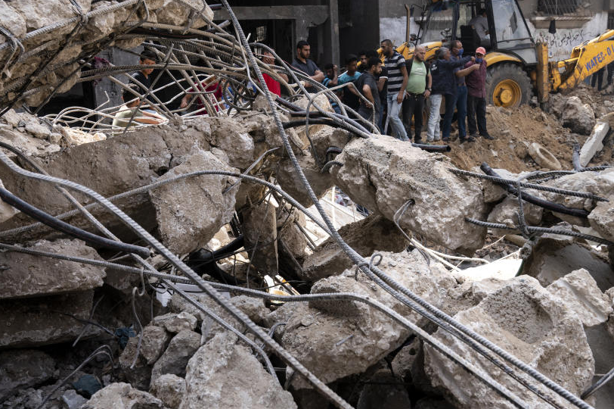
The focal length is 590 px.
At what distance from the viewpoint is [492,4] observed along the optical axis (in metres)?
11.0

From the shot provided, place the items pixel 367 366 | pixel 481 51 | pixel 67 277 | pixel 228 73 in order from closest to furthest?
1. pixel 367 366
2. pixel 67 277
3. pixel 228 73
4. pixel 481 51

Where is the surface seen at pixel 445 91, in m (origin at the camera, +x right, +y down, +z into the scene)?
(2.16, -1.76, 9.08)

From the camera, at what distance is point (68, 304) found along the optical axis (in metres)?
2.97

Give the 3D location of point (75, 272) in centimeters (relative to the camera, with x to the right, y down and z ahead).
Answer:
(-108, 32, 279)

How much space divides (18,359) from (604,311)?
263 cm

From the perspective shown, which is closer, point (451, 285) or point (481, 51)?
point (451, 285)

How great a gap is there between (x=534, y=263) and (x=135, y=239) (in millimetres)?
2226

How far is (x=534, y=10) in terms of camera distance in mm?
15853

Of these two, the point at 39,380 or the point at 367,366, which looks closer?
the point at 367,366

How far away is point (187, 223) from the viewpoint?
2.81m

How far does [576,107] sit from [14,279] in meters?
11.6

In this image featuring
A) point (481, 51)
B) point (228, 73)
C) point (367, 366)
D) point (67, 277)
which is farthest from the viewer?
point (481, 51)

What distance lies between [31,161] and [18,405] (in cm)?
107

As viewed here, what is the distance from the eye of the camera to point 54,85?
3313 mm

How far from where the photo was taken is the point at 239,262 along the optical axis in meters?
5.04

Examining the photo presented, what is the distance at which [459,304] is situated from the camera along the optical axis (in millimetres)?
2551

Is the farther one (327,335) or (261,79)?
(261,79)

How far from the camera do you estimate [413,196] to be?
314 centimetres

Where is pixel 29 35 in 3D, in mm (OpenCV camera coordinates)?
(-1124, -685, 2411)

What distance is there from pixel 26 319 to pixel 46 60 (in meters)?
1.23

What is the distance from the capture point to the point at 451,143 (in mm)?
9718

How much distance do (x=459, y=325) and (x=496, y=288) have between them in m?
0.70
